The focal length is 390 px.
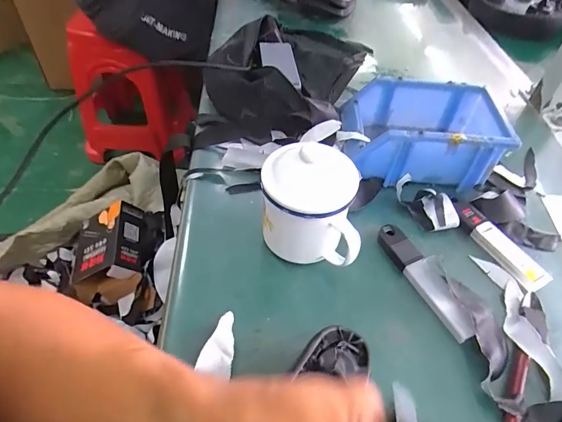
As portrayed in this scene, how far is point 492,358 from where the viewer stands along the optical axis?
1.033ft

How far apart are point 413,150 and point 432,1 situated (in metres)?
0.810

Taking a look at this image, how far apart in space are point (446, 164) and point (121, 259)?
555 mm

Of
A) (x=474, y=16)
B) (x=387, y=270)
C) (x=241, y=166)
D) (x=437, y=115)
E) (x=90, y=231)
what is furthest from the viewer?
(x=474, y=16)

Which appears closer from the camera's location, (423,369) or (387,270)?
(423,369)

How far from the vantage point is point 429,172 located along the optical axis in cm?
45.4

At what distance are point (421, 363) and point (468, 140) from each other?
0.777 ft

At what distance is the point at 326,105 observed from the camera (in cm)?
49.0

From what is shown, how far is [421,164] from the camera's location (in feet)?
1.454

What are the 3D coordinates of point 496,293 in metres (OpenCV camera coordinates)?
(0.208, 0.080, 0.374)

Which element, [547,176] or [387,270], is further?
[547,176]

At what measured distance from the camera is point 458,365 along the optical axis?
0.326 meters

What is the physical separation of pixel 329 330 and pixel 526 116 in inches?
21.61

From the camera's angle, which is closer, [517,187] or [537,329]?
[537,329]

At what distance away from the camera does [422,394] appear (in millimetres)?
314

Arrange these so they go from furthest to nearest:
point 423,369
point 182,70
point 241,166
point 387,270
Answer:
point 182,70 → point 241,166 → point 387,270 → point 423,369

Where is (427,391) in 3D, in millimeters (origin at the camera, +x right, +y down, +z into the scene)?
(119, 146, 315)

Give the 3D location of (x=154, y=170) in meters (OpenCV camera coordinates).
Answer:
(-0.283, -0.090, 0.878)

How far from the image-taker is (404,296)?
1.201 feet

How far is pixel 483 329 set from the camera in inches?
13.12

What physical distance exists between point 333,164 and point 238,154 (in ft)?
0.583

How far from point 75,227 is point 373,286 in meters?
0.697

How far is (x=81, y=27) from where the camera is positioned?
4.642 ft
